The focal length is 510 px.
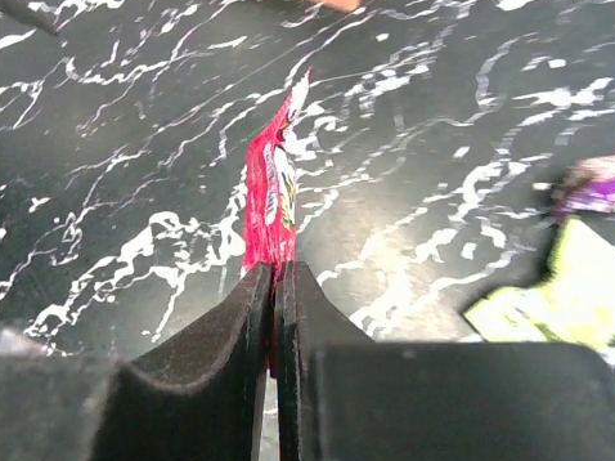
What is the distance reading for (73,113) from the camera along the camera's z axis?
1.234ft

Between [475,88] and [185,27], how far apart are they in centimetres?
22.0

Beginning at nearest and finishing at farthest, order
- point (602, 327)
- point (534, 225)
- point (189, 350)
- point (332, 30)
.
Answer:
point (189, 350)
point (602, 327)
point (534, 225)
point (332, 30)

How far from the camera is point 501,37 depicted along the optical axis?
1.187 feet

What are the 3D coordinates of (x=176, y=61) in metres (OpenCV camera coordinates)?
(-0.098, -0.127, 0.375)

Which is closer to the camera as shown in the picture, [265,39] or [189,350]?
[189,350]

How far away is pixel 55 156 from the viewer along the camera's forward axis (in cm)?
37.4

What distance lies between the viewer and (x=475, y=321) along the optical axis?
329 mm

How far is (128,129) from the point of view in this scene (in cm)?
37.2

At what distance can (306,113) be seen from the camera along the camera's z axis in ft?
1.198

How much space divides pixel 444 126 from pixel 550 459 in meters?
0.350

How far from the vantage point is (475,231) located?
13.79 inches

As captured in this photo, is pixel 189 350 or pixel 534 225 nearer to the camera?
pixel 189 350

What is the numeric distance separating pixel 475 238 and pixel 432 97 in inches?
4.14

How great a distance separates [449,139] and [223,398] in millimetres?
322

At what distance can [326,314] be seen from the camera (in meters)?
0.100

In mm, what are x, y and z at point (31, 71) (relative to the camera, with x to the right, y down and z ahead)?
(-213, -122, 382)

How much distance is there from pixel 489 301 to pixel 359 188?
0.375ft

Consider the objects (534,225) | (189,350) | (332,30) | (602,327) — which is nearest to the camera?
(189,350)

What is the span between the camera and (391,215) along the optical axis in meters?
0.355

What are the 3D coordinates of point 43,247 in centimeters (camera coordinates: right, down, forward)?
(-19.3, 1.3, 36.8)

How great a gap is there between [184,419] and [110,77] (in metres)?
0.381
